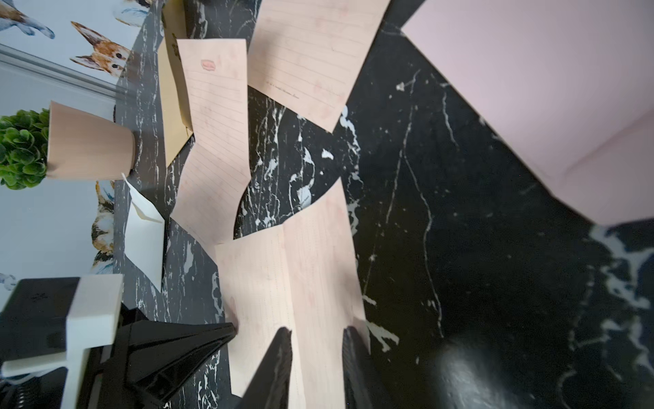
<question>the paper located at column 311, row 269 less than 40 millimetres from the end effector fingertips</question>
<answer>nope</answer>
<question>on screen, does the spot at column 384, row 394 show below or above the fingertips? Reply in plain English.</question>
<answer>In the photo, the spot at column 384, row 394 is below the fingertips.</answer>
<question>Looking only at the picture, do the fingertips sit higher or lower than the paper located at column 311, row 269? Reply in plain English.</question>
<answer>The fingertips are lower in the picture.</answer>
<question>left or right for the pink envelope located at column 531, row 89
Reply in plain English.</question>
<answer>Relative to my fingers, the pink envelope located at column 531, row 89 is on my right.</answer>
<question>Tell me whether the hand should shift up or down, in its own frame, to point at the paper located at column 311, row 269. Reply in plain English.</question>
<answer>In the gripper's own frame, the vertical direction toward the paper located at column 311, row 269 is down.</answer>
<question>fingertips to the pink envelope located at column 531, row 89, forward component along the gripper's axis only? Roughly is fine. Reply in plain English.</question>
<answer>Counting only the direction the gripper points, the pink envelope located at column 531, row 89 is ahead of the jaw tips by 44 millimetres.</answer>
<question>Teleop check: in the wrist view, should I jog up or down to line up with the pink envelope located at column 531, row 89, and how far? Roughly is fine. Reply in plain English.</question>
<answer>In the eye-in-hand camera, the up/down gap between the gripper's aim and the pink envelope located at column 531, row 89 is 86 millimetres up.</answer>
